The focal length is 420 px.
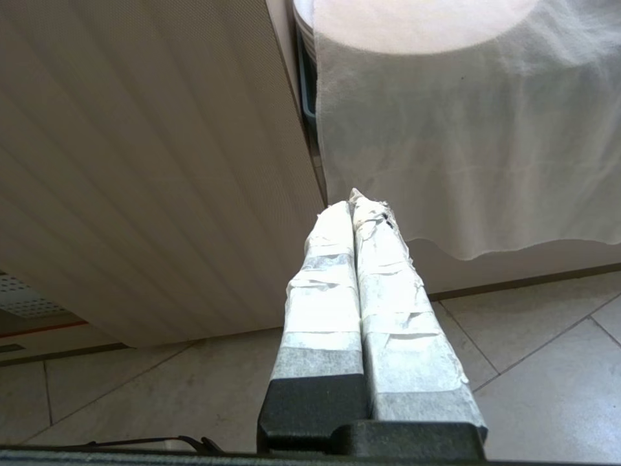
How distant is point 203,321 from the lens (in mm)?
686

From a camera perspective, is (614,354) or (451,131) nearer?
(451,131)

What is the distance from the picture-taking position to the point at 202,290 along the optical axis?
23.69 inches

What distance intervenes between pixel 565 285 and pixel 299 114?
59.9cm

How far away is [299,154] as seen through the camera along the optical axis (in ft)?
1.299

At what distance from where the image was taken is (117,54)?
11.51 inches

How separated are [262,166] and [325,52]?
117mm

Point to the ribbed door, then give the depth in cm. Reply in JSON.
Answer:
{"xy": [96, 162], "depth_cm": 37.8}

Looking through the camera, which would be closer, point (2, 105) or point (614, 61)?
point (2, 105)

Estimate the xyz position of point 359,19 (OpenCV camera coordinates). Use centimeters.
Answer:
(4.5, -19.2, 37.0)

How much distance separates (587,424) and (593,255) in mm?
249

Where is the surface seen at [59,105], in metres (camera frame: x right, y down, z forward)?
(-0.194, -0.099, 0.324)

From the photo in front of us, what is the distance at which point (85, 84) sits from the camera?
31.0 cm

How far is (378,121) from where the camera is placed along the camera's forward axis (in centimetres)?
38.4

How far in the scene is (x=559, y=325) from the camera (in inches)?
26.44

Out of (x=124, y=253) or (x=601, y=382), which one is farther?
(x=601, y=382)

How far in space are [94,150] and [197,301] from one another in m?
0.315

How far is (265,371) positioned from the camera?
0.736 m
